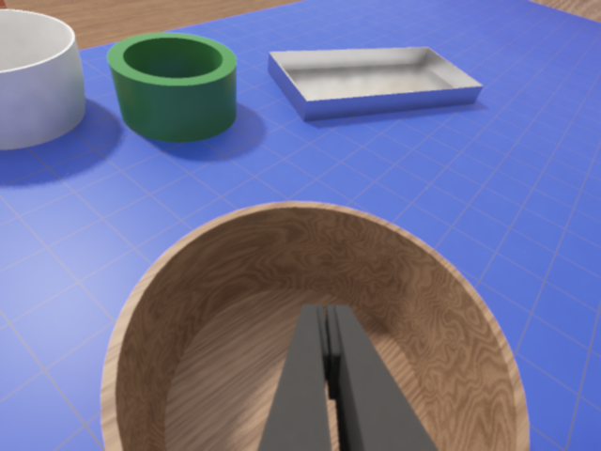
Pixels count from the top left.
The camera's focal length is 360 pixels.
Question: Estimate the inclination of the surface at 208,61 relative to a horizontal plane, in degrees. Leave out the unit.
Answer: 90

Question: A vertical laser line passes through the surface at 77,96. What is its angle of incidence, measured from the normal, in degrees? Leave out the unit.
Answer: 80

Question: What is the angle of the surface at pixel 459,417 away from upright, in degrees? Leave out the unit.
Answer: 7

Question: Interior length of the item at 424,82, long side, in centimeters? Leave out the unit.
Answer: 21.0

